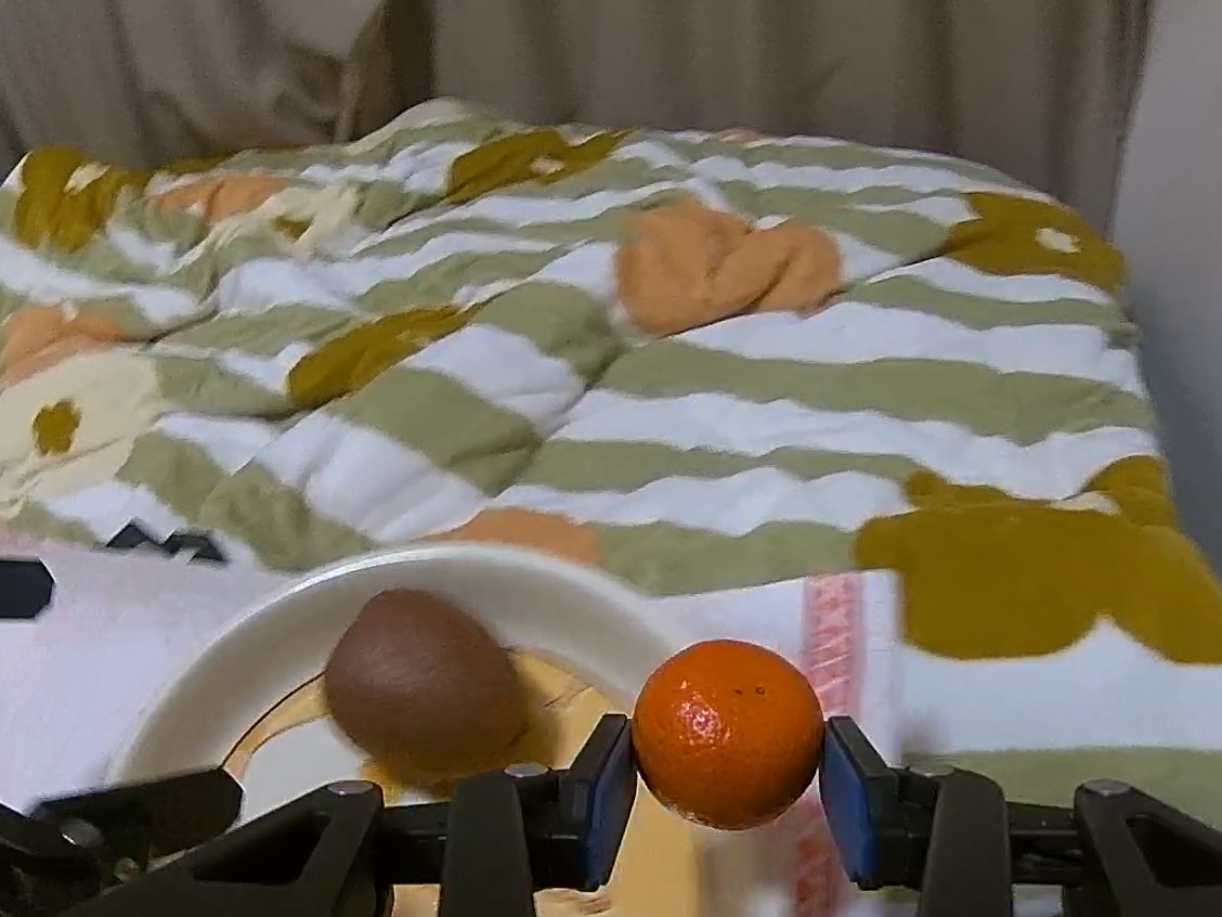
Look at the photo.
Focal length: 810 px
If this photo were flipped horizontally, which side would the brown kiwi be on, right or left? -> right
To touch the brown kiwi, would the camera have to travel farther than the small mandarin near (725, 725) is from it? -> yes
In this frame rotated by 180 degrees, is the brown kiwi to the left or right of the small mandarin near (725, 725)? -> right
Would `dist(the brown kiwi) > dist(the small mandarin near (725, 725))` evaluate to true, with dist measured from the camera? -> yes
